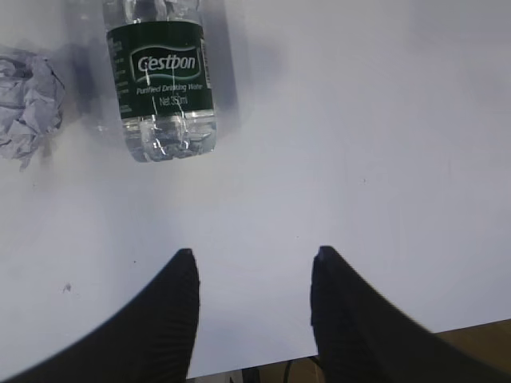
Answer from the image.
> Whether the bluish waste paper seen at (x=30, y=87) is to the gripper's right. Yes or no?
No.
> Whether the bottle seen at (x=155, y=36) is to the gripper's right. Yes or no?
No.
> Along the gripper's axis, how far is the bluish waste paper seen at (x=30, y=87) ahead of the jaws? A rough figure will do.
6 inches.
> how much further forward from the jaw tips to the bottle seen at (x=155, y=36)
A rough figure will do.
6 inches.
